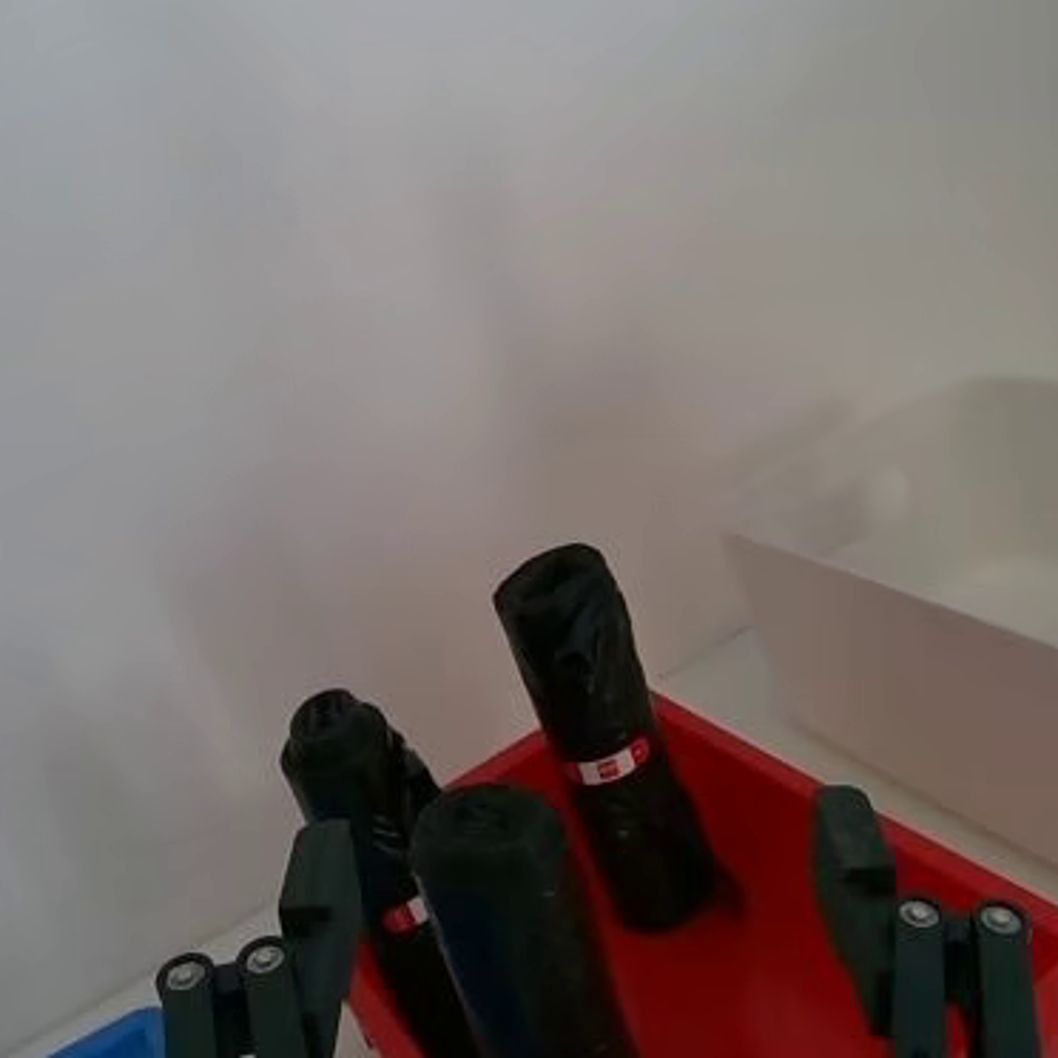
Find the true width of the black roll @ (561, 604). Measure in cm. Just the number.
3.8

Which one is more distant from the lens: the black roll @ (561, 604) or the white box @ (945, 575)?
white box

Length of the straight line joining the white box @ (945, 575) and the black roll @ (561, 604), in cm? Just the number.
31.1

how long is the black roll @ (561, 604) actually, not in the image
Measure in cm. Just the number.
15.5

